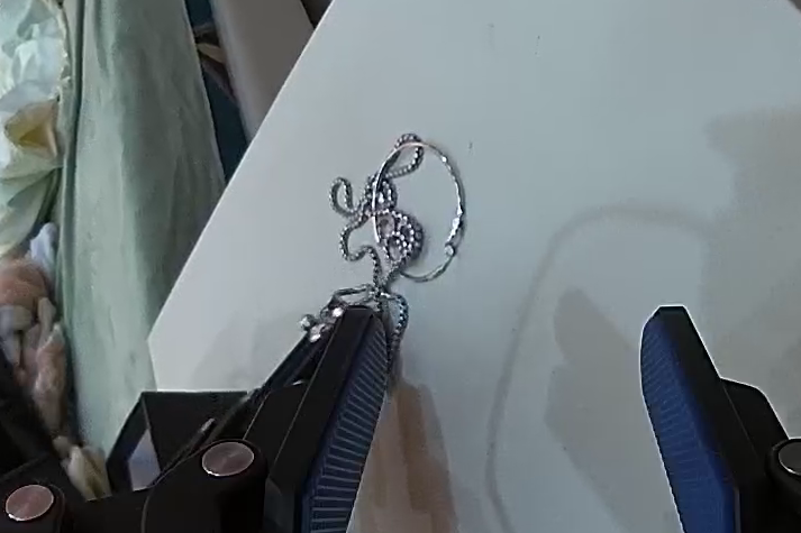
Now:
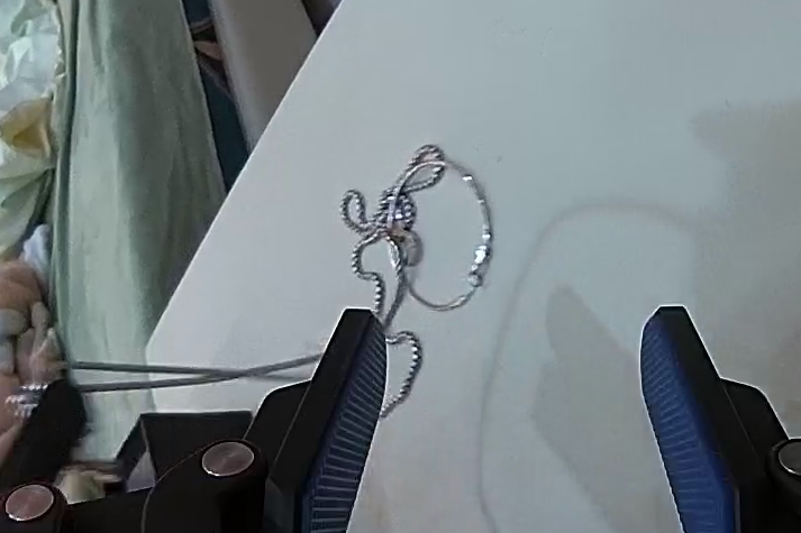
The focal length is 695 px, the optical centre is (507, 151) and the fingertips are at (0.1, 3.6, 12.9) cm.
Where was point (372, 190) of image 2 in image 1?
[358, 177]
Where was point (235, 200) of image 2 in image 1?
[232, 193]
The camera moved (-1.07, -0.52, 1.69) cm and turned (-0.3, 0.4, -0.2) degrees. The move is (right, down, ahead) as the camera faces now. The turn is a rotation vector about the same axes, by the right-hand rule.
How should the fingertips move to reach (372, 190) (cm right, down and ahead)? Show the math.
In image 1: (358, 177)
Lens distortion: small
With the camera's turn undone = (358, 177) rotated by (0.3, -0.4, 0.2) degrees = (353, 173)
Parallax in x = 353 - 372 = -19 px
Pixels from centre = 353 - 507 = -154 px
Depth = (focal length × move right - pixels from centre × move ahead) / parallax = (695 × (-1.07) - (-154) × 1.69) / (-19) = (-743.65 - (-260.26)) / (-19) = -483.39 / (-19) = 25.4 cm
Right of the camera = (x - centre x) × depth / focal length = (372 - 507) × 25.4 / 695 = -4.9 cm
Down from the camera = (y - centre y) × depth / focal length = (190 - 151) × 25.4 / 695 = 1.4 cm
Offset = (right, down, depth) - fingertips = (-4.9, 1.4, 25.4) - (0.1, 3.6, 12.9) = (-5.0, -2.2, 12.5) cm
Between the fingers? no
